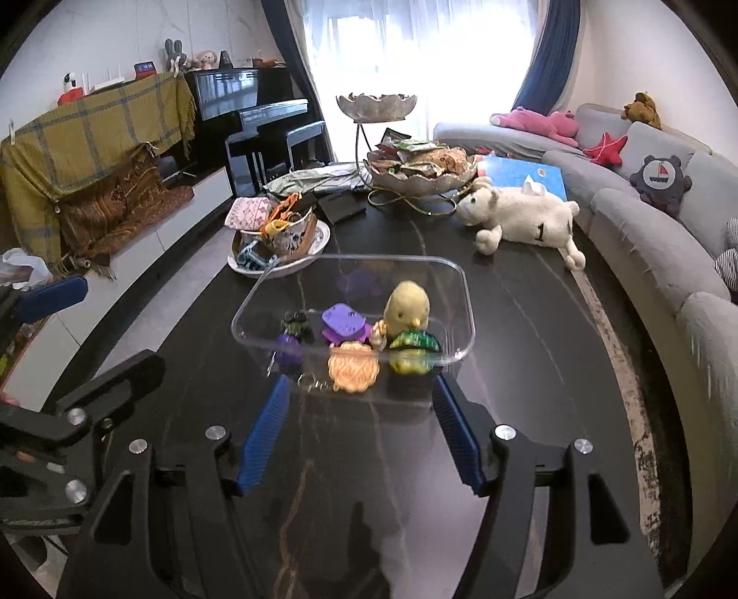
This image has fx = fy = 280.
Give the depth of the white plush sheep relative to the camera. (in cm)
47.8 centimetres
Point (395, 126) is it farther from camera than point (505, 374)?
yep
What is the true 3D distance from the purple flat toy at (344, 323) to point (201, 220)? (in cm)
146.2 centimetres
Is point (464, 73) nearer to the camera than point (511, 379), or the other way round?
point (511, 379)
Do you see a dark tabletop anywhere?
yep
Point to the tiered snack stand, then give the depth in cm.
(418, 173), 56.3 centimetres
